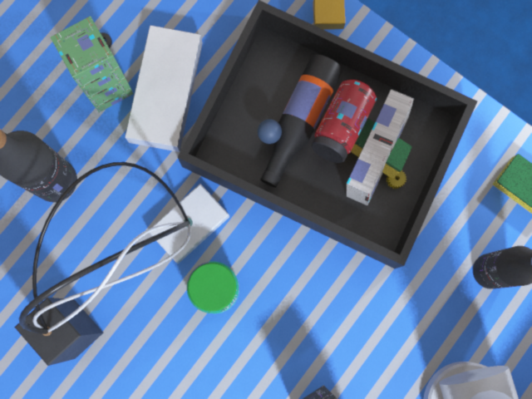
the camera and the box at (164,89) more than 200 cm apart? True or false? false
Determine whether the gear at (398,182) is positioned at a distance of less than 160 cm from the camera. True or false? true
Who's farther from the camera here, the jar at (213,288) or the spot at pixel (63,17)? the spot at pixel (63,17)
